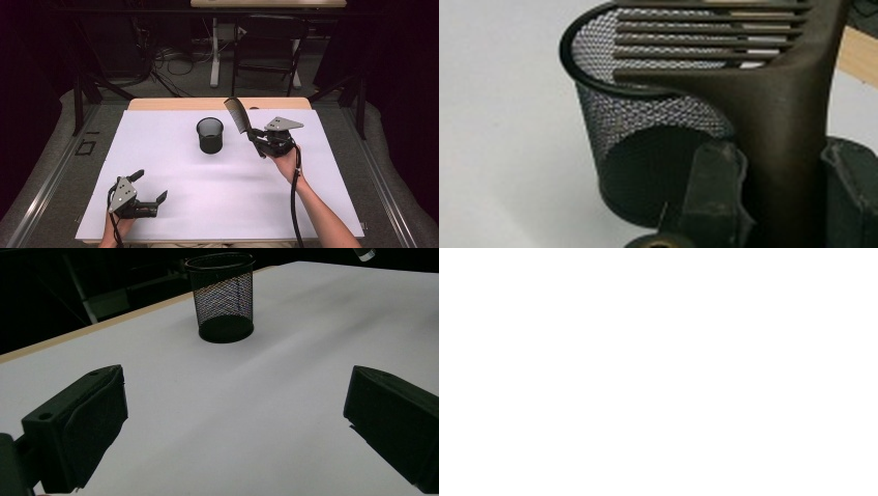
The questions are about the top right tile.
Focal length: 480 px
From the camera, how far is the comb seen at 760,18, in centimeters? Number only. 9.8
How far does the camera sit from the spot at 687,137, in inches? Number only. 9.0
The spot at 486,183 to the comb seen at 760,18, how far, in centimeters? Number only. 25.3
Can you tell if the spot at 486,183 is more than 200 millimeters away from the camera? yep
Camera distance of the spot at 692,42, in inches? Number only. 4.0
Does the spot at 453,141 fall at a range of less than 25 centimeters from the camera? nope
